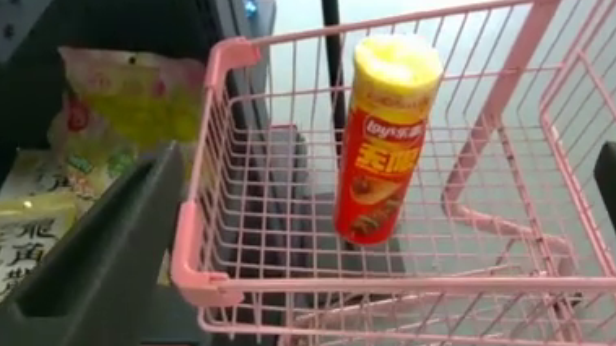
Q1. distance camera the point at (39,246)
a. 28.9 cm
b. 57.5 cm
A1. b. 57.5 cm

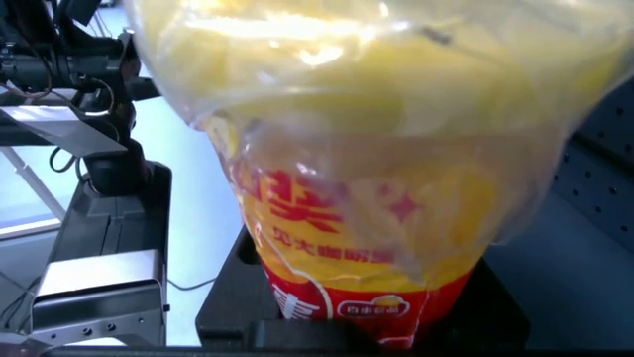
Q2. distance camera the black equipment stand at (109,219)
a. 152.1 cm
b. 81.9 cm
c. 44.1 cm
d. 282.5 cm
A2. c. 44.1 cm

